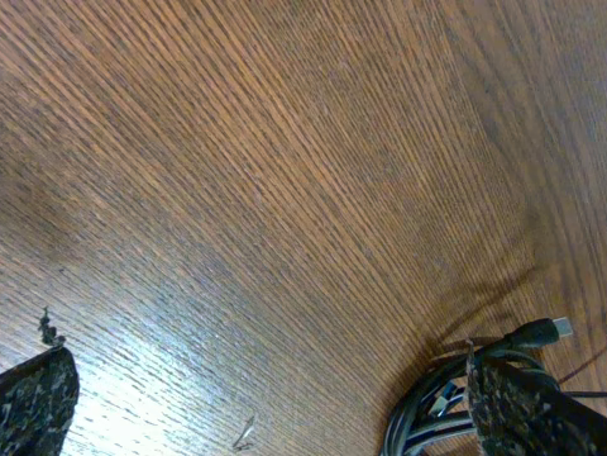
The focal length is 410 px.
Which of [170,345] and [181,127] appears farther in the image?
[170,345]

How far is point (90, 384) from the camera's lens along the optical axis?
0.123m

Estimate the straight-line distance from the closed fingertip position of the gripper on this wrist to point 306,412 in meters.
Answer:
0.084

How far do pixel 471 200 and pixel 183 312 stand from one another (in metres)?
0.114

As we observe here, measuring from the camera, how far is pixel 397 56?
0.126m

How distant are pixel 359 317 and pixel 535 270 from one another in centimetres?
9.5

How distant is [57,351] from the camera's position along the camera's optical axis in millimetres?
85

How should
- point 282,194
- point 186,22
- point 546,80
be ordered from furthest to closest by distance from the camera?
point 546,80
point 282,194
point 186,22

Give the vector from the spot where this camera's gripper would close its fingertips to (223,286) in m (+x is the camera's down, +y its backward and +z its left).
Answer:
(-0.015, -0.035, 0.020)

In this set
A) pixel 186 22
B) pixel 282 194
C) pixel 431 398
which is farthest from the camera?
pixel 431 398

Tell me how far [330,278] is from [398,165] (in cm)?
4.5

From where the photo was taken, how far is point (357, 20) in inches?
4.57

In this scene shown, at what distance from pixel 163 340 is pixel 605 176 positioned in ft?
0.658

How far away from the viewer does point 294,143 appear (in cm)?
12.2

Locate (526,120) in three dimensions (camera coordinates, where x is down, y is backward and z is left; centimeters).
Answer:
(-4.0, -15.8, -8.4)

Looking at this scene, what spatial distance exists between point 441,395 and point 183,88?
174 millimetres

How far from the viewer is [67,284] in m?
0.109

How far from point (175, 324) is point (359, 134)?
8.3 cm

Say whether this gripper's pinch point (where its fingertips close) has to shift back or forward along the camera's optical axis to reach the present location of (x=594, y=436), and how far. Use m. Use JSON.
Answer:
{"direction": "back", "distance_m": 0.031}

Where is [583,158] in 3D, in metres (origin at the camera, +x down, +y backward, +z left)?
(-0.030, -0.181, -0.120)

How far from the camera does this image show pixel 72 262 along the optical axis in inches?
4.23

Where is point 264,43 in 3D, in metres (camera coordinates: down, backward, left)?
(-0.049, -0.108, 0.010)

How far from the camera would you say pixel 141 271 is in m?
0.117

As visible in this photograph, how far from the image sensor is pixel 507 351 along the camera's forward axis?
0.203 m

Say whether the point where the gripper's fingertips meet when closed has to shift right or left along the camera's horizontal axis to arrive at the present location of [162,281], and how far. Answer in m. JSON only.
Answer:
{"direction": "left", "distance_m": 0.036}

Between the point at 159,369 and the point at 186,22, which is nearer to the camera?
the point at 186,22

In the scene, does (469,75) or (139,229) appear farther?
(469,75)
